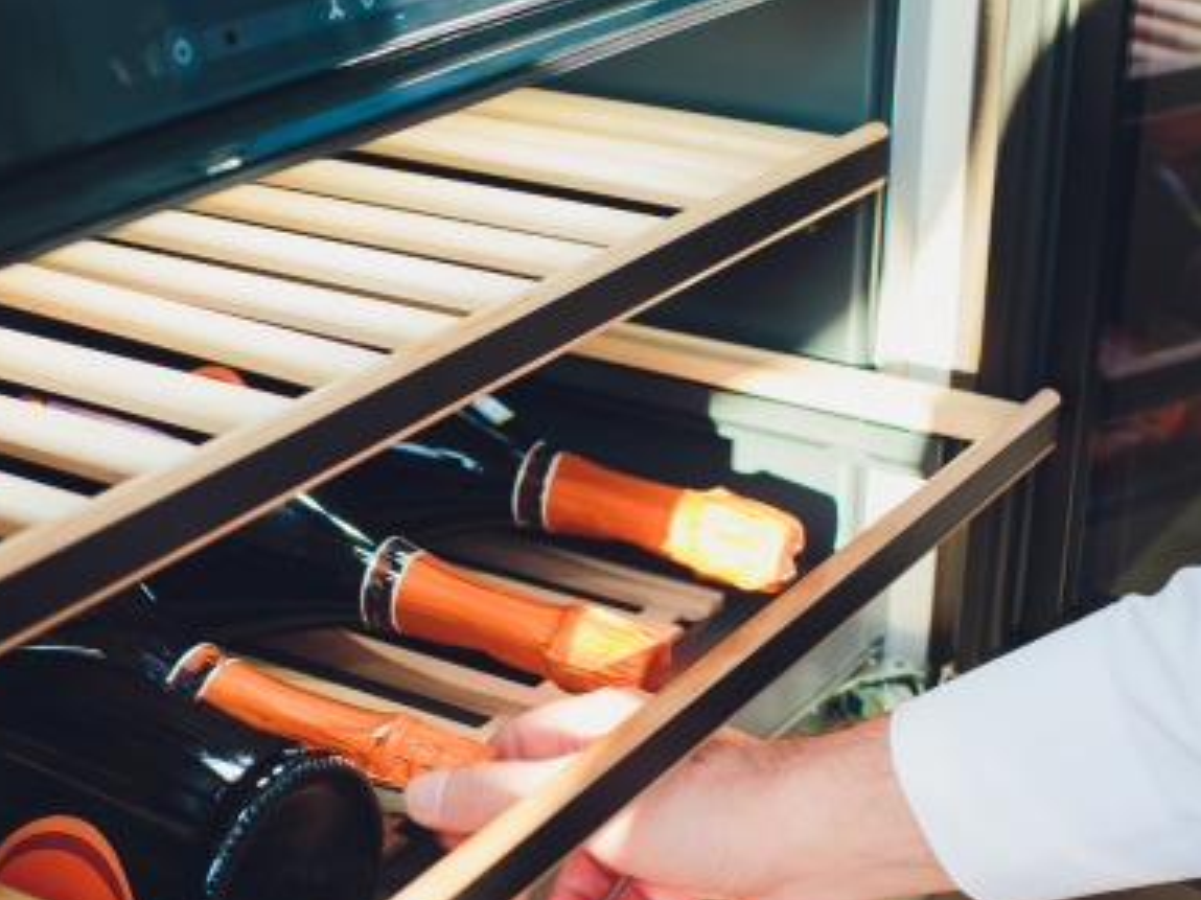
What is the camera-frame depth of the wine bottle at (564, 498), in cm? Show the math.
Opposite edges: (341, 474), (805, 545)
Actual size parallel to the image plane ≈ 30.0 cm
Size in pixels = sqrt((805 - 341)^2 + (545 - 474)^2) = 469 px
Focal length ≈ 1750 px
Distance from the camera = focal length * actual size / size in pixels = 1750 * 30.0 / 469 = 111.9 cm
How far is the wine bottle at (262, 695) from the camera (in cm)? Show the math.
Opposite edges: (80, 614), (461, 768)
Actual size parallel to the image plane ≈ 21.3 cm
Size in pixels = sqrt((461 - 80)^2 + (768 - 614)^2) = 411 px
Distance from the camera = focal length * actual size / size in pixels = 1750 * 21.3 / 411 = 90.7 cm
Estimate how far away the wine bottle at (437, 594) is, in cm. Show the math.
Opposite edges: (153, 577), (670, 662)
Actual size parallel to the image plane ≈ 31.7 cm
Size in pixels = sqrt((670 - 153)^2 + (662 - 577)^2) = 524 px
Distance from the camera = focal length * actual size / size in pixels = 1750 * 31.7 / 524 = 105.9 cm
